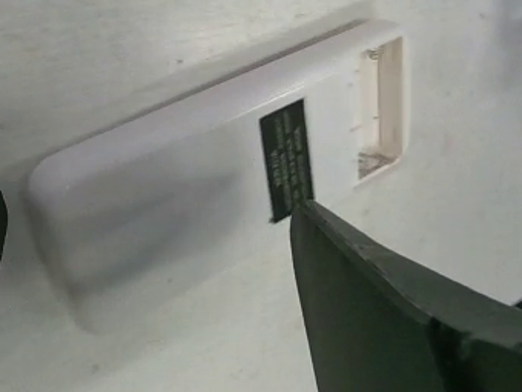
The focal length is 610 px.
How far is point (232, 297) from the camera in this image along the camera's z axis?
0.22 meters

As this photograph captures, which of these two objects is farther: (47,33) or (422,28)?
(422,28)

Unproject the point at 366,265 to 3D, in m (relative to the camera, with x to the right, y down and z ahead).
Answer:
(0.017, 0.011, 0.104)

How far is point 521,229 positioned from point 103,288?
26.4cm

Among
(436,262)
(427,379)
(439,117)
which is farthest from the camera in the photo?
(436,262)

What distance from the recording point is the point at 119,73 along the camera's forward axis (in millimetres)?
154

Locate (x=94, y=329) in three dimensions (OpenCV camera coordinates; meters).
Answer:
(-0.046, 0.037, 0.165)

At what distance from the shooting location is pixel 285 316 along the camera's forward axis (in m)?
0.24

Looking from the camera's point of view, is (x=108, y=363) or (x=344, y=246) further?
(x=108, y=363)

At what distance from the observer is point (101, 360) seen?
0.617ft

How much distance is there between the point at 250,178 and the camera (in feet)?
0.58

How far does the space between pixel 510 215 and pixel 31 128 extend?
0.27 meters

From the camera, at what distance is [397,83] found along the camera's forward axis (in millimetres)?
215

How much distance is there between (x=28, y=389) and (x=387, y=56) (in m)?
0.16

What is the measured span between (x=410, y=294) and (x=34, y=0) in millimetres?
102

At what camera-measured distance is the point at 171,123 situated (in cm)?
16.0

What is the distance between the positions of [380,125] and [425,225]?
0.254 ft

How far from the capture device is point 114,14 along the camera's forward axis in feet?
0.48

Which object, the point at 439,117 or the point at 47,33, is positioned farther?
the point at 439,117

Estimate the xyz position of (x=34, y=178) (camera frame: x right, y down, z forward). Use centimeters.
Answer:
(-5.7, -0.4, 14.7)

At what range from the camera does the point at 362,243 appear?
0.12 meters

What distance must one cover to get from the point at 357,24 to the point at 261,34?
43mm

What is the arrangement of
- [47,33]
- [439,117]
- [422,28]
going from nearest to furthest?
[47,33] → [422,28] → [439,117]
